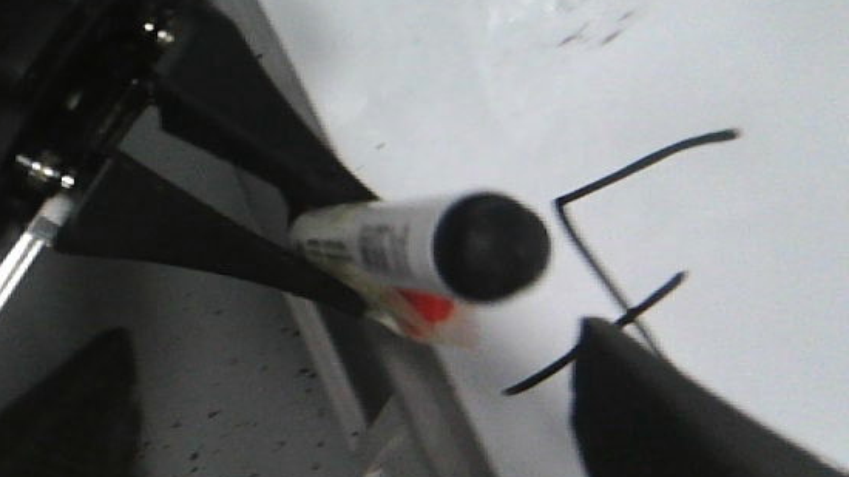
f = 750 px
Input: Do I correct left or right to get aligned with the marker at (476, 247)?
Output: right
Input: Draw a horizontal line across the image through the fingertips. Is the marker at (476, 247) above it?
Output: yes
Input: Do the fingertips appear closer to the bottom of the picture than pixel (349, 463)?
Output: no
